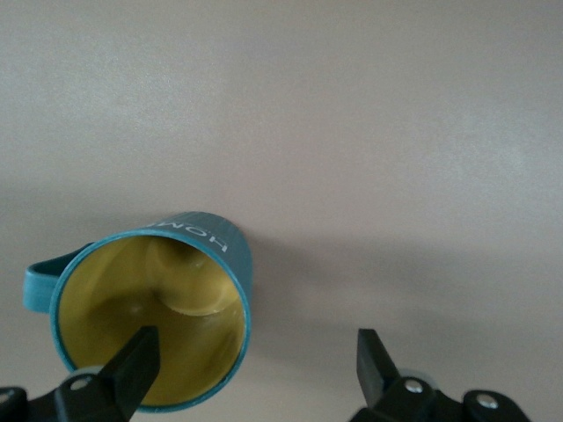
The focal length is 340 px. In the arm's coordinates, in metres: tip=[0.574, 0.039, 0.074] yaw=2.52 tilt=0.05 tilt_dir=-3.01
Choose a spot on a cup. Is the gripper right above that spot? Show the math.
Cup: at (174, 274)
Spot straight below the gripper: (263, 287)
Gap right in the picture: about -0.062 m
Gap up in the picture: about 0.011 m
Picture right, in the arm's axes = (cos(yaw), sin(yaw)) = (cos(2.52), sin(2.52)) = (-0.813, 0.582)
Picture up, in the arm's axes = (-sin(yaw), cos(yaw)) = (-0.582, -0.813)
Move = gap right * picture right + gap up * picture up = -0.062 * (-0.813, 0.582) + 0.011 * (-0.582, -0.813) = (0.044, -0.045) m
Goal = tip + move = (0.574, 0.039) + (0.044, -0.045) = (0.618, -0.006) m
Length of the move = sqrt(0.044^2 + (-0.045)^2) = 0.063 m
Lined up (within 0.02 m)? 0.063 >= 0.02, so no
